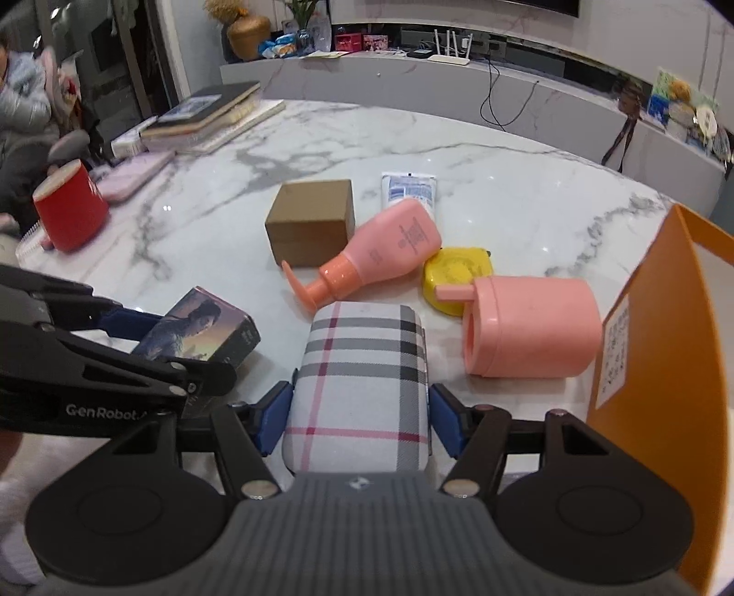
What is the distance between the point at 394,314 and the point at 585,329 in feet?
0.34

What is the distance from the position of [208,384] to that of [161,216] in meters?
0.29

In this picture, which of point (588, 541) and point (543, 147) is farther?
point (543, 147)

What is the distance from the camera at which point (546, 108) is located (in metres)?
1.22

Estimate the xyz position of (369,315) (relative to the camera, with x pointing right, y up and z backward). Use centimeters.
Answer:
(0.4, -0.3, -16.4)

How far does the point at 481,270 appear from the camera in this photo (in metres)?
0.23

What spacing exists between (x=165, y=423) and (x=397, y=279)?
0.664 ft

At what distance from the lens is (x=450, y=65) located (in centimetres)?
131.4

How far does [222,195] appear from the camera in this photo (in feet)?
1.18

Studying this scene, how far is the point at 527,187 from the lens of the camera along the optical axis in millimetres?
342

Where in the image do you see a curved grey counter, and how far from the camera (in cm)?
(527, 87), 120.0 cm

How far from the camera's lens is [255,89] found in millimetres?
538

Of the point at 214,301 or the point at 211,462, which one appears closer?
the point at 211,462

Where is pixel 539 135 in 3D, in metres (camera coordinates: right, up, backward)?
(0.849, 0.824, -1.332)

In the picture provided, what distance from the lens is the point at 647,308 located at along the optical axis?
134mm

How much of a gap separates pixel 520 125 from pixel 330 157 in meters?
1.42

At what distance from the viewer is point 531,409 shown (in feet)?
0.60

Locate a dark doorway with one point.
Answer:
[114,55]

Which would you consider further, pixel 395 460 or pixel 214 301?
pixel 214 301
